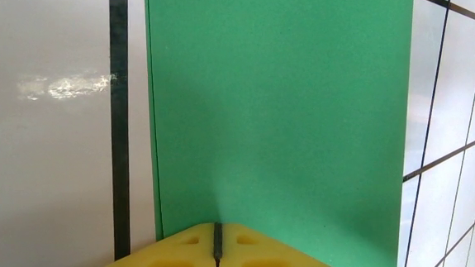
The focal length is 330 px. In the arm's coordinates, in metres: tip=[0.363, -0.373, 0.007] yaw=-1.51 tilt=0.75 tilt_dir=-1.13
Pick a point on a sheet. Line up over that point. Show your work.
Sheet: pixel (279, 85)
Where the gripper would land: (217, 239)
Error right in the image ≈ 0.023 m
Error up in the image ≈ 0.043 m
Image right, in the arm's axes = (cos(yaw), sin(yaw)) = (cos(-1.51), sin(-1.51)) = (0.061, -0.998)
Image up, in the arm's axes = (-sin(yaw), cos(yaw)) = (0.998, 0.061)
Move = error right · image right + error up · image up = 0.023 · (0.061, -0.998) + 0.043 · (0.998, 0.061) = (0.044, -0.020) m
New position = tip + move = (0.363, -0.373) + (0.044, -0.020) = (0.407, -0.393) m
Distance to move = √(0.044² + (-0.020)²) = 0.048 m
Lined up before the move (within 0.02 m)? 0.048 ≥ 0.02, so no
